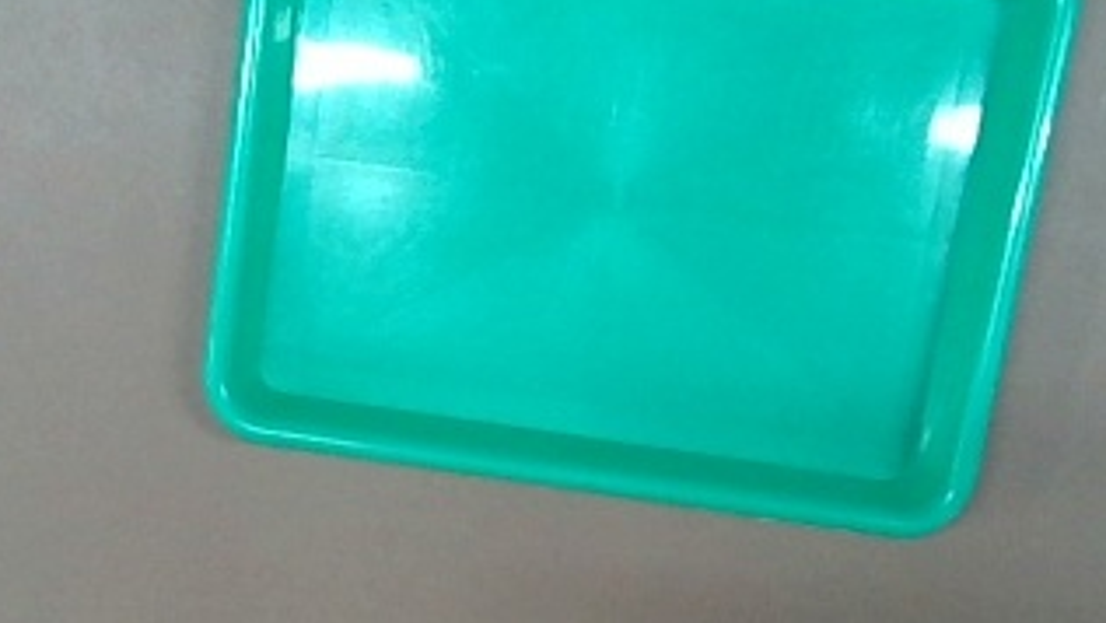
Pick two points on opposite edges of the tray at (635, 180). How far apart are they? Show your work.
True size ≈ 33.6 cm
Edge pixels: (234, 137), (1028, 241)
Size in pixels = √((1028 - 234)² + (241 - 137)²) = 801 px
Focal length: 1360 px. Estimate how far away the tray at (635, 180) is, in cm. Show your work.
Depth = focal length · true size / size in pixels = 1360 · 33.6 / 801 = 57.0 cm
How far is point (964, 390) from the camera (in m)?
0.58
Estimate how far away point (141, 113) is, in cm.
59.4
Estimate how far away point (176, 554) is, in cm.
63.2
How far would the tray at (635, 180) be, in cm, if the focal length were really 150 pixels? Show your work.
Depth = focal length · true size / size in pixels = 150 · 33.6 / 801 = 6.3 cm
